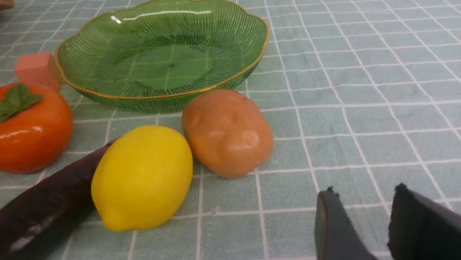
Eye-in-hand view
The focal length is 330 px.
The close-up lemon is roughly 68 millimeters across.
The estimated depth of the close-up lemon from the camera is 213 millimeters.
